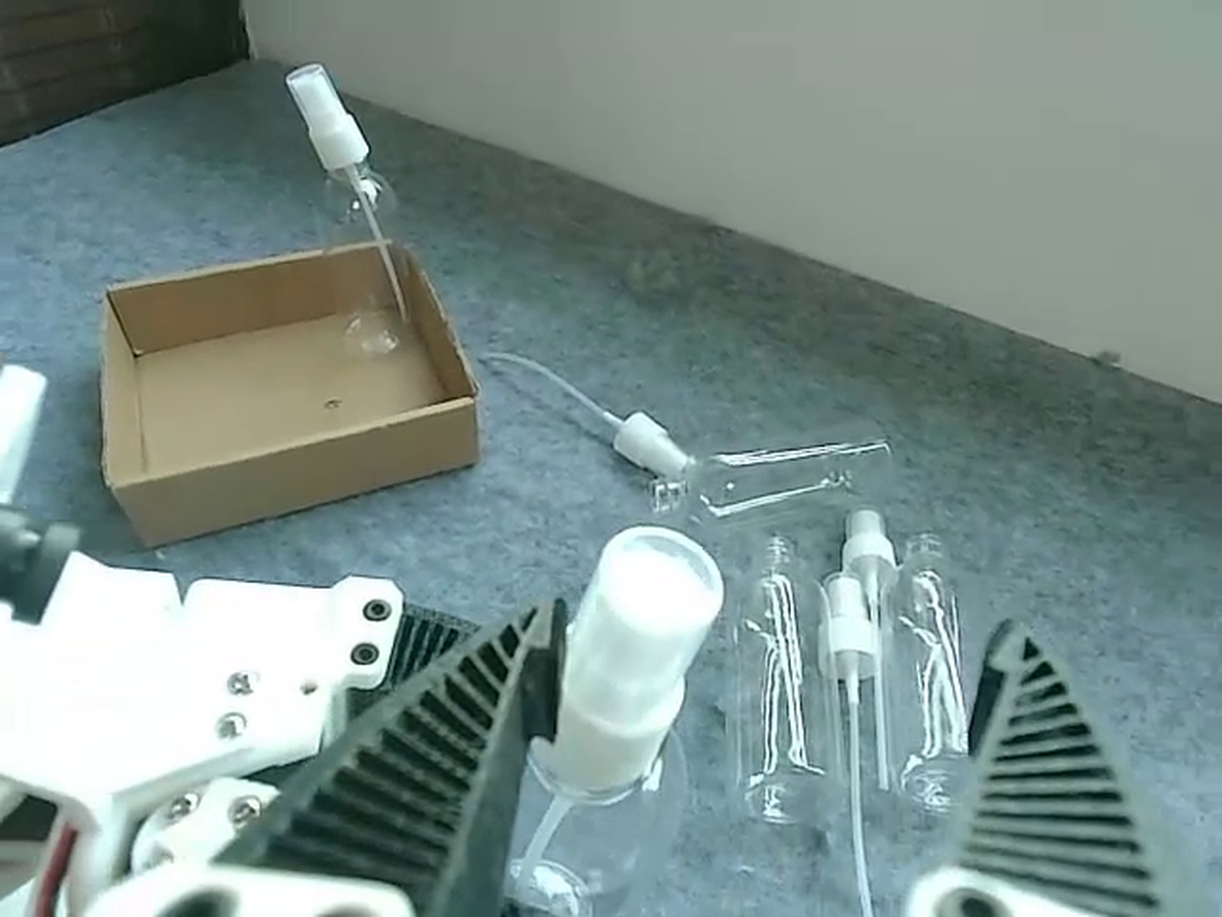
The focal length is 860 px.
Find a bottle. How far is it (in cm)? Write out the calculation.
Location: (923, 654)
Edges: (889, 675), (961, 670)
Size in pixels = sqrt((961 - 889)**2 + (675 - 670)**2) = 72 px
Actual size ~ 3.0 cm
Distance = focal length * actual size / size in pixels = 860 * 3.0 / 72 = 35.8 cm
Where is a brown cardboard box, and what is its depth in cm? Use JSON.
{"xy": [243, 415], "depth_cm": 43.4}
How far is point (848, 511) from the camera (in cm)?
41.1
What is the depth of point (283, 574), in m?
0.37
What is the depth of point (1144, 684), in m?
0.35
